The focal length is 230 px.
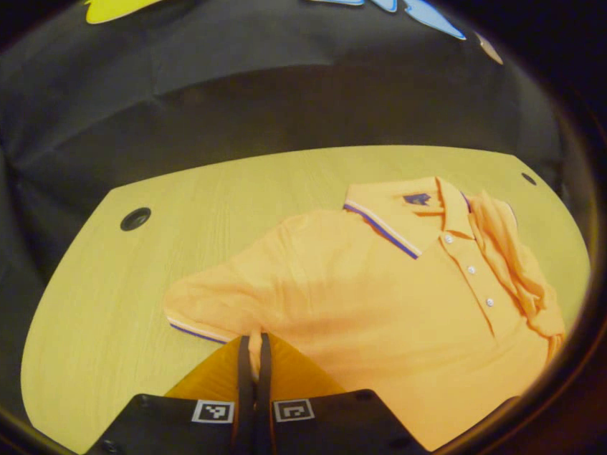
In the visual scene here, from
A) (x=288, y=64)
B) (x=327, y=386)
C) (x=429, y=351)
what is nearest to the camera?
(x=327, y=386)

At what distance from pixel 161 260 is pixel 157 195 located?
0.175 metres

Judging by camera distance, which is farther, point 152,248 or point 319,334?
point 152,248

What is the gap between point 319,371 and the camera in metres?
0.095

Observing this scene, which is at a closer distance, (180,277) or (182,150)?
(180,277)

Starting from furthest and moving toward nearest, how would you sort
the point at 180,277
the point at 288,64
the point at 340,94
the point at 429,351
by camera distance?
the point at 340,94 → the point at 288,64 → the point at 180,277 → the point at 429,351

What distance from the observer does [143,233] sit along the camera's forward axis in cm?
24.6

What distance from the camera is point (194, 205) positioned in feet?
0.961

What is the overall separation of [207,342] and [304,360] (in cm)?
8.6

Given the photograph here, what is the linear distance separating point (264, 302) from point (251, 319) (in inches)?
0.80

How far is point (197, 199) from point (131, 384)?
0.281m

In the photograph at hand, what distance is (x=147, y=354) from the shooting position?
126mm

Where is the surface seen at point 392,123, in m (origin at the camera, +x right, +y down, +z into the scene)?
(0.195, -0.238, 0.404)

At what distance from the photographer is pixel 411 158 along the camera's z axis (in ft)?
1.323

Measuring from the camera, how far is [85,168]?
0.325 metres

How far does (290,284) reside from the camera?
187 mm

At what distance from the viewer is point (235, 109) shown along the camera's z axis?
33.4 cm

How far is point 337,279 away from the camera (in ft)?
0.642

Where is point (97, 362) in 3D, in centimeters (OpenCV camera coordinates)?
(-17.5, 14.0, 10.5)

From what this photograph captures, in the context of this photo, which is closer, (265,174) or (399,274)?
(399,274)

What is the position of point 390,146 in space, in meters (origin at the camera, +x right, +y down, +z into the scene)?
(0.193, -0.193, 0.440)

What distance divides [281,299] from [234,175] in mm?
256

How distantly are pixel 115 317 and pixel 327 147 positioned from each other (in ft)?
1.492
